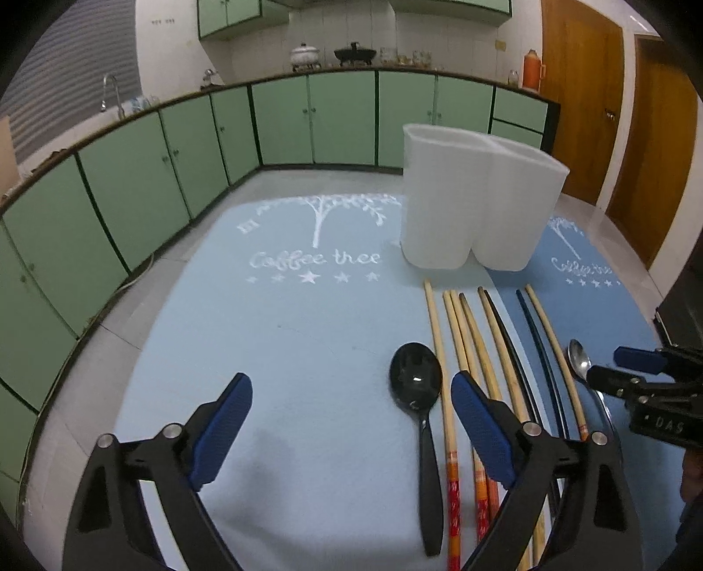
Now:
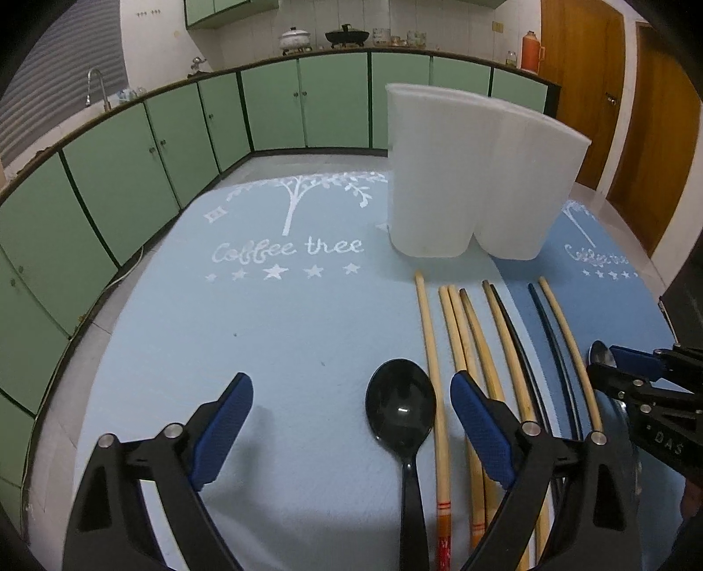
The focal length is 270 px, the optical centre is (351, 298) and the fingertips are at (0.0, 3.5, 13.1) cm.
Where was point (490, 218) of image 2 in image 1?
[485, 237]
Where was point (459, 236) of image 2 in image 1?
[459, 252]
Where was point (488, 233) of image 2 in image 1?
[483, 249]
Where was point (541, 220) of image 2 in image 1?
[528, 239]
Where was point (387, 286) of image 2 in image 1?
[401, 291]
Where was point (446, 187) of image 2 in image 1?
[448, 212]
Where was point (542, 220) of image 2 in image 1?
[529, 238]
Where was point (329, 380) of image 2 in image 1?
[356, 365]
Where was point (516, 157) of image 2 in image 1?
[505, 188]
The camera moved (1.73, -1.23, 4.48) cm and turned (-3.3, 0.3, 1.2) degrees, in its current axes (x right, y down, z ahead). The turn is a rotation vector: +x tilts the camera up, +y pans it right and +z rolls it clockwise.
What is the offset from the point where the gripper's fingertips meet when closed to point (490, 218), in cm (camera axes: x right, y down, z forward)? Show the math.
Match in image 1: (485, 237)
Lens distortion: too large to triangulate
Depth: about 18.7 cm
Right of the camera: about 11.0 cm
Down from the camera: about -6.4 cm
From the fingertips = (right, down, depth) - fingertips = (11.0, -6.4, 18.7) - (0.0, 3.5, 13.1) = (11.0, -9.9, 5.6) cm
Between the fingers? no
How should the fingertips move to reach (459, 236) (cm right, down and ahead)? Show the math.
Match in image 1: (459, 252)
Lens distortion: small
Without the rotation = (459, 252) rotated by (3.3, -0.3, -1.2) degrees = (457, 234)
Shift in x = 457 - 459 = -2 px, too small to triangulate
Depth: about 18.9 cm
Right of the camera: about 8.1 cm
Down from the camera: about -4.7 cm
From the fingertips = (right, down, depth) - fingertips = (8.1, -4.7, 18.9) - (0.0, 3.5, 13.1) = (8.1, -8.2, 5.8) cm
Between the fingers? no
